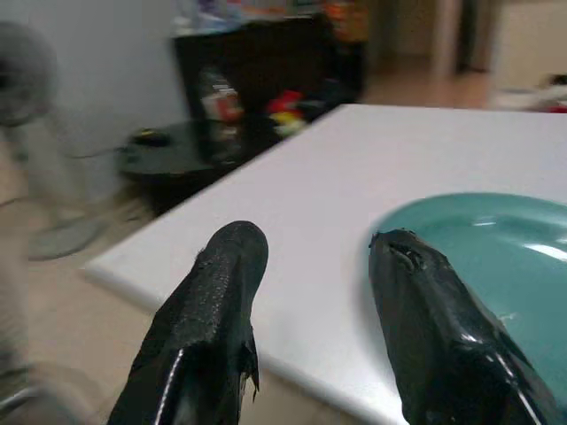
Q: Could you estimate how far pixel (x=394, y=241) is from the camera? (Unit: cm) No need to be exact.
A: 9 centimeters, roughly.
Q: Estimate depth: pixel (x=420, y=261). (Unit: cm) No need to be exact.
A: I'd estimate 7 centimeters.
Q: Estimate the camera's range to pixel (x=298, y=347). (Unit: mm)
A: Roughly 266 millimeters.
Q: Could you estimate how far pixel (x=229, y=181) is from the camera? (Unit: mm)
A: Somewhere near 528 millimeters.
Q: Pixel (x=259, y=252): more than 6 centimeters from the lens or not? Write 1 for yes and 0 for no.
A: 1
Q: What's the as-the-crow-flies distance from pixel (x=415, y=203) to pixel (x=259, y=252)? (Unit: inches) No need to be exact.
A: Around 11 inches, point to point.
